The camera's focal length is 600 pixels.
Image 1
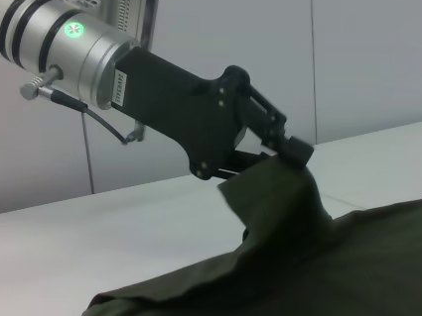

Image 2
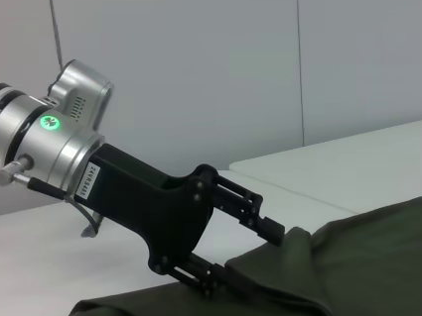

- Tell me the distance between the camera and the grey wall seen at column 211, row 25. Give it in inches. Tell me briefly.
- Somewhere near 35.6in.
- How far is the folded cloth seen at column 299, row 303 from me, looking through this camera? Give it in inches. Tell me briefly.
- Roughly 17.2in.
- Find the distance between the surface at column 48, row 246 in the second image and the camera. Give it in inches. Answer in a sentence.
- It's about 25.0in away.
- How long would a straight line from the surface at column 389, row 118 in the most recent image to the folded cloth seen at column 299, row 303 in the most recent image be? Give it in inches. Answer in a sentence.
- I'd say 29.2in.
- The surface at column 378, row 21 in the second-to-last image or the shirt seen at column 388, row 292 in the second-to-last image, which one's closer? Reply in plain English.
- the shirt seen at column 388, row 292 in the second-to-last image
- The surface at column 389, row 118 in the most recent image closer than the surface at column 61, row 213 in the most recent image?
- No
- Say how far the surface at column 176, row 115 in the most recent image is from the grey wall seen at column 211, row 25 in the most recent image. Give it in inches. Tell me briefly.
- roughly 5.8in
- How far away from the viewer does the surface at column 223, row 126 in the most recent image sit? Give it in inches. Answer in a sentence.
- Its depth is about 37.5in.
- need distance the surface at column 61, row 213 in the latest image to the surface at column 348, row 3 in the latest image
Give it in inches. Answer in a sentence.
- They're about 23.3in apart.
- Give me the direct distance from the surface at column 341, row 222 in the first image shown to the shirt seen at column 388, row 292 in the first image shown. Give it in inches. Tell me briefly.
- Around 5.6in, point to point.
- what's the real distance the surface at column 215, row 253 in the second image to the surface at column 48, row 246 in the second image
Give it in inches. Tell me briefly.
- Roughly 7.1in in a straight line.
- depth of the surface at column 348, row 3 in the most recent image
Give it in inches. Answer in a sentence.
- The depth is 39.7in.
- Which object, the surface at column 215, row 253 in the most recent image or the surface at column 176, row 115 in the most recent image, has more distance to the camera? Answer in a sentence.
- The farther one is the surface at column 176, row 115 in the most recent image.
